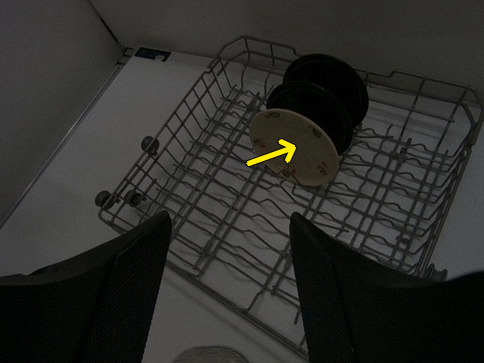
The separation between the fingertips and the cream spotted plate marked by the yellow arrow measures 338 millimetres.
